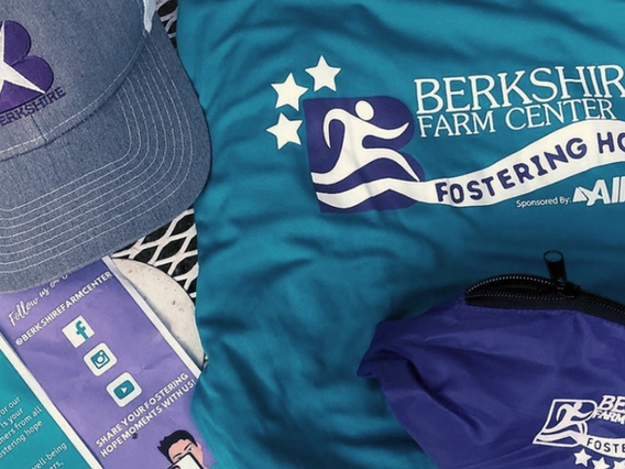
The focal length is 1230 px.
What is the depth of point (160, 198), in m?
0.774
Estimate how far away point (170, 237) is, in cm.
82.2
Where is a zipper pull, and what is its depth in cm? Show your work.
Pixel: (559, 273)
Edge pixels: (548, 251), (570, 296)
Apparent size = sqrt((570 - 548)^2 + (296 - 251)^2) = 50 px
Actual size: about 2.8 cm
Distance = focal length * actual size / apparent size = 1230 * 2.8 / 50 = 68.9 cm
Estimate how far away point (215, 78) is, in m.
0.815
